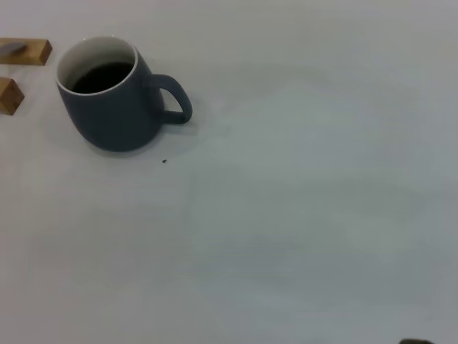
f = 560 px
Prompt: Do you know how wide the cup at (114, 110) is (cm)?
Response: Around 9.4 cm, I'd say.

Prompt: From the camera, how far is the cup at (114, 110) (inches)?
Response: About 21.7 in from the camera.

